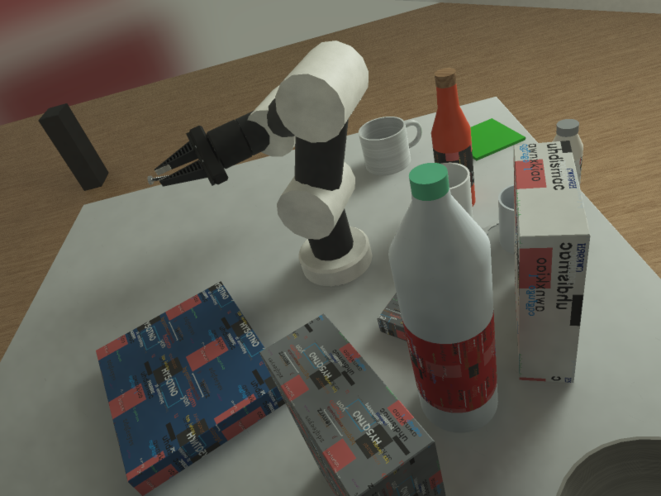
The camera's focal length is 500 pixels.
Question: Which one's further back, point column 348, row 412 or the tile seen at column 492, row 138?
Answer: The tile seen at column 492, row 138

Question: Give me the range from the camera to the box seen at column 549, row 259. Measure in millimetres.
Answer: ~460 millimetres

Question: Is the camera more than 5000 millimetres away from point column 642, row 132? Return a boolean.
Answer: False

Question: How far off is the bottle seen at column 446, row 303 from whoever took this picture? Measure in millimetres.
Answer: ~425 millimetres

